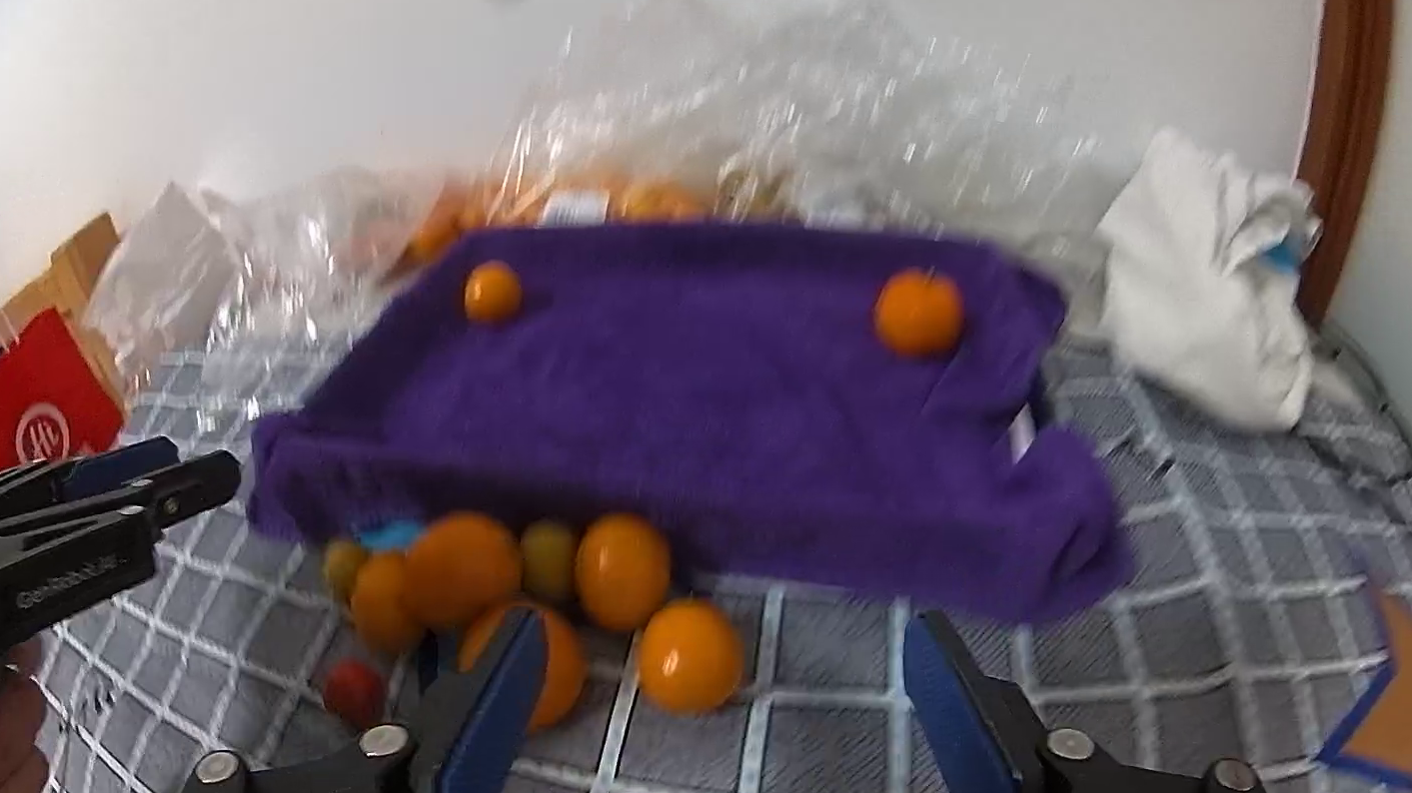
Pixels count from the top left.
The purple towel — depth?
around 286mm

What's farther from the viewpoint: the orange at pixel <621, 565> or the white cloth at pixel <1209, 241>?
the white cloth

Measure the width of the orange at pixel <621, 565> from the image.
around 31mm

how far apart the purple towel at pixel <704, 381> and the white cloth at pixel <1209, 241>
around 275mm

